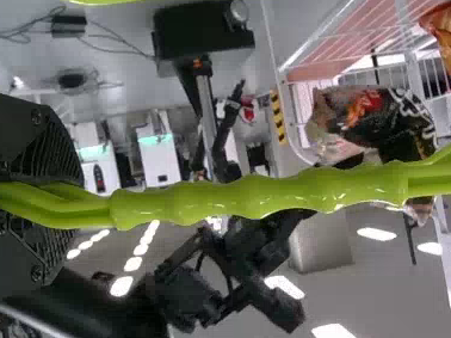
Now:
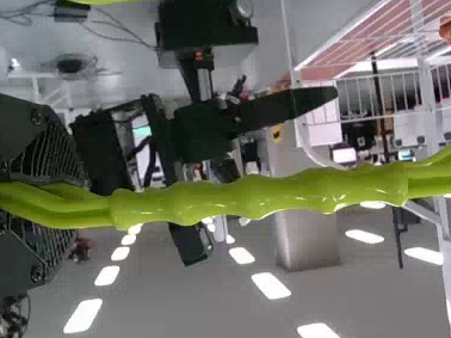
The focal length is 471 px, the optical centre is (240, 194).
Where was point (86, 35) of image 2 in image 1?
[85, 49]
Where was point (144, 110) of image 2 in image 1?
moved
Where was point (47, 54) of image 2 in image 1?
[47, 70]
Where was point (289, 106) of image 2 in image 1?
moved
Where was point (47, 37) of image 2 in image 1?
[46, 54]
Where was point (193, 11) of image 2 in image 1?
[189, 19]
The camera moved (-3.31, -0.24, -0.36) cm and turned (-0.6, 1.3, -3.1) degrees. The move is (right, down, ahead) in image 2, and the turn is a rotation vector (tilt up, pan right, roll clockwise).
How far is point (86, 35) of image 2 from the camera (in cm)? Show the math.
In image 1: (85, 49)
Lens distortion: small
Without the rotation = (85, 49) rotated by (0.6, -1.3, 3.1) degrees = (81, 34)
Shift in x = 81 − 86 = -5 px, too small to triangulate
Depth ≈ 309.0 cm
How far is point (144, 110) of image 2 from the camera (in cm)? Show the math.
In image 1: it moved, so can't triangulate
Depth ≈ 46.1 cm
